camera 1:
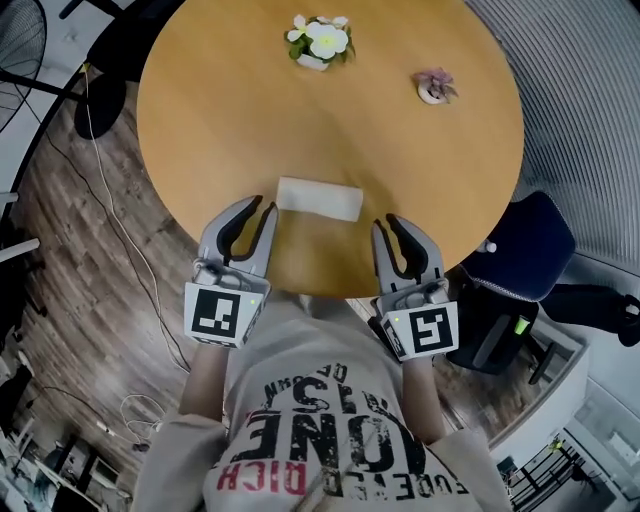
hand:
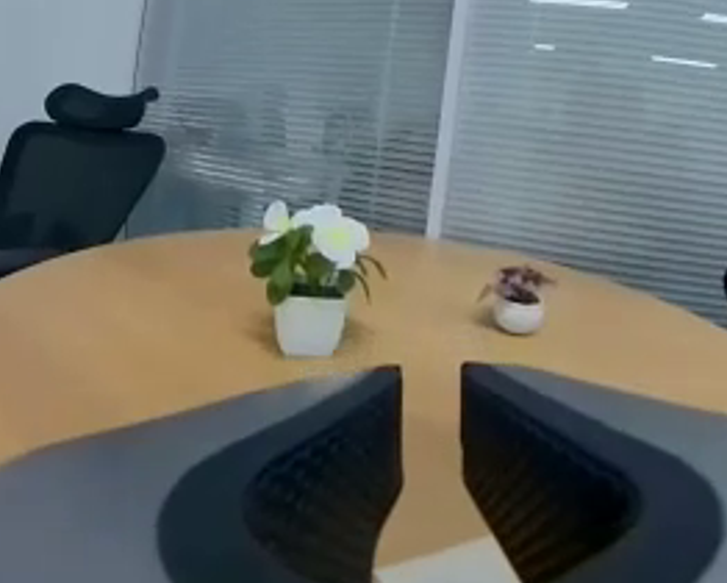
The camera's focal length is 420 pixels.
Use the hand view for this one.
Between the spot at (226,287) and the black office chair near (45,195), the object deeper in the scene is the black office chair near (45,195).
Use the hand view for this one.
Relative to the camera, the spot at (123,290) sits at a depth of 21 inches.
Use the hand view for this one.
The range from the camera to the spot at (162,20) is 45 inches.
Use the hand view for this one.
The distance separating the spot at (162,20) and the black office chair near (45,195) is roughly 26 inches.
